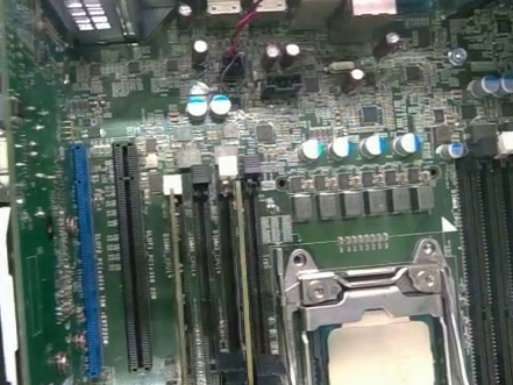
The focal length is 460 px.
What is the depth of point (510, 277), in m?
0.195
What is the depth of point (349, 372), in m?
0.184
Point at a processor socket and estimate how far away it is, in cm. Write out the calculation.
Position in the image: (375, 348)
Endpoints: (281, 351), (460, 336)
Apparent size = √((460 − 281)² + (351 − 336)²) = 180 px
Physical size ≈ 7.5 cm
Distance from the camera = focal length × physical size ÷ apparent size = 460 × 7.5 ÷ 180 = 19.2 cm
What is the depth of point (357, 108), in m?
0.196
